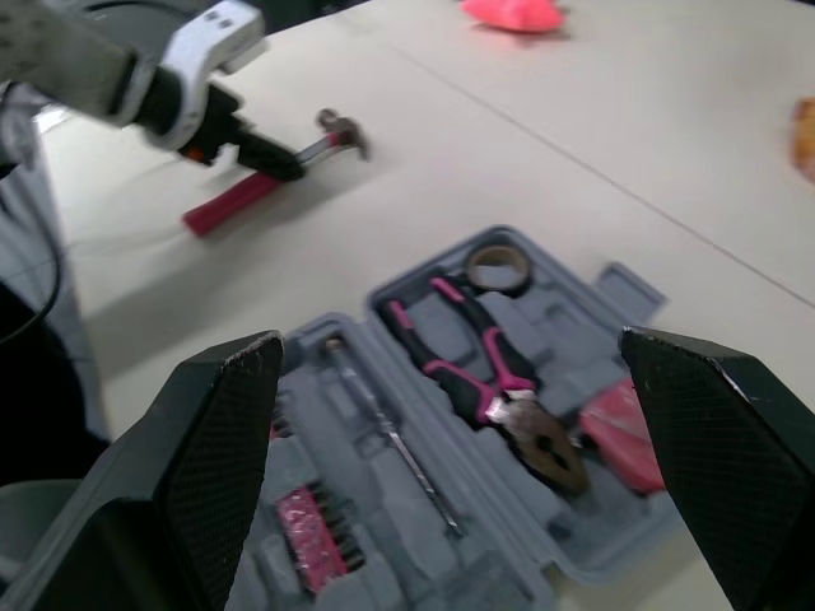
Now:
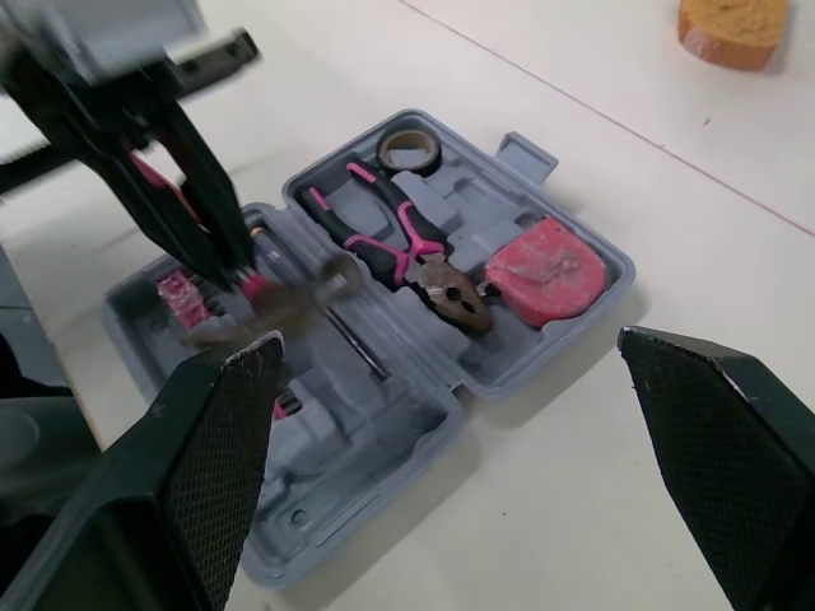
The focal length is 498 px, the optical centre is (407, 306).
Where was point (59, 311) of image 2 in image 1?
[128, 408]
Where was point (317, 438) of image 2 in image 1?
[380, 608]
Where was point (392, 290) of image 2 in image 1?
[475, 430]
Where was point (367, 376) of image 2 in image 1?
[441, 534]
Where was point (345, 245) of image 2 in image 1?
[425, 370]
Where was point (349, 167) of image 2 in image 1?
[434, 282]
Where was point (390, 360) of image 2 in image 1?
[469, 518]
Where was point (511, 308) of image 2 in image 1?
[610, 468]
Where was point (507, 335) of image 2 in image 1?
[604, 499]
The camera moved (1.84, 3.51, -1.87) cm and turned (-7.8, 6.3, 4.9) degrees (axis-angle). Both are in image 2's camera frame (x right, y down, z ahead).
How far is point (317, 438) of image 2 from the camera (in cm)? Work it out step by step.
Same point in image 1: (380, 608)
Lens distortion: small
Corrected for the turn = (380, 608) rotated by (7.8, -6.3, -4.9) degrees = (350, 527)
Parallax in y = 527 - 438 = 89 px
Pixels from centre = 527 - 306 = 221 px
Depth = (focal length · move down - pixels from centre · move ahead) / parallax = (498 · 3.51 - 221 · (-1.87)) / 89 = (1747.98 - (-413.27)) / 89 = 2161.25 / 89 = 24.3 cm
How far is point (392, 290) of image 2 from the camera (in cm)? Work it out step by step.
Same point in image 1: (475, 430)
Lens distortion: small
Corrected for the turn = (475, 430) rotated by (7.8, -6.3, -4.9) degrees = (426, 355)
Parallax in y = 355 - 290 = 65 px
Pixels from centre = 355 - 306 = 49 px
Depth = (focal length · move down - pixels from centre · move ahead) / parallax = (498 · 3.51 - 49 · (-1.87)) / 65 = (1747.98 - (-91.63)) / 65 = 1839.61 / 65 = 28.3 cm
